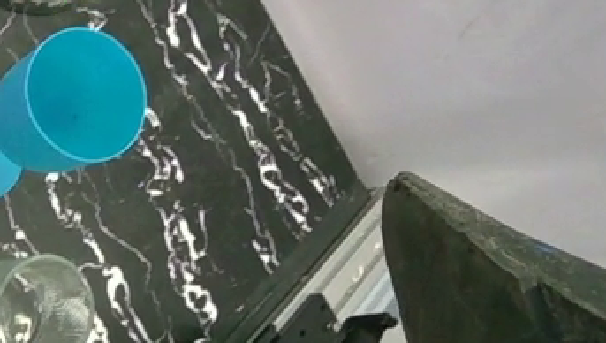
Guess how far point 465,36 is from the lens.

Roughly 75.7 centimetres

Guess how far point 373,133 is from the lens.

Roughly 87.4 centimetres

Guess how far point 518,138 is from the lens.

Roughly 79.7 centimetres

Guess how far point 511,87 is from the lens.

Roughly 76.7 centimetres

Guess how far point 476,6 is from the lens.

Roughly 73.5 centimetres

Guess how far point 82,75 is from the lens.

Roughly 47.6 centimetres

